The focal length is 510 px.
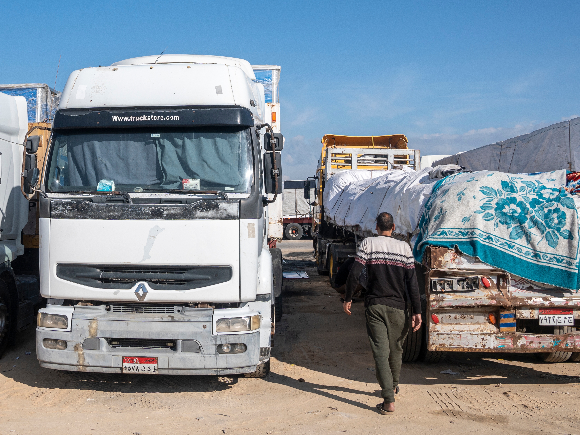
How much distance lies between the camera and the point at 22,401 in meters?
4.78

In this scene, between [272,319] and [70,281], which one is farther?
[272,319]

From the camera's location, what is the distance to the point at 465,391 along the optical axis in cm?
521

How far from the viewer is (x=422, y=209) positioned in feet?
18.6

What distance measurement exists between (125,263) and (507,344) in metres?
3.61

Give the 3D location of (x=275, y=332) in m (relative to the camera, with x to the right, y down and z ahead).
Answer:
(-0.22, 1.72, 7.66)

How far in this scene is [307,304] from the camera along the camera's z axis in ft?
32.3

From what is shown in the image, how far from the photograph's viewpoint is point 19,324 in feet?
21.5

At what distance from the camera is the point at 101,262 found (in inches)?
181

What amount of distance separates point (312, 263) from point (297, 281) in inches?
158

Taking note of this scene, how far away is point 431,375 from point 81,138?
4455 mm

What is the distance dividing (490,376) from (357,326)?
8.66ft

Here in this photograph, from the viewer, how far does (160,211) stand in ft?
15.0

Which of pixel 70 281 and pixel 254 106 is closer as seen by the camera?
pixel 70 281

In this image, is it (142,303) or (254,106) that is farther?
(254,106)

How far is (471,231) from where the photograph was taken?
4.96m

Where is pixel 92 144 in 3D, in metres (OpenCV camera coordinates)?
(-1.97, -0.73, 4.99)

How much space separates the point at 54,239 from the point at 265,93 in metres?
4.80

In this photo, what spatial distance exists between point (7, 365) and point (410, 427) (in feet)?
15.0

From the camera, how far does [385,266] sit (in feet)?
15.3

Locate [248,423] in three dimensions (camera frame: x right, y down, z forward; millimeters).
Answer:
(-353, 1750, 4357)
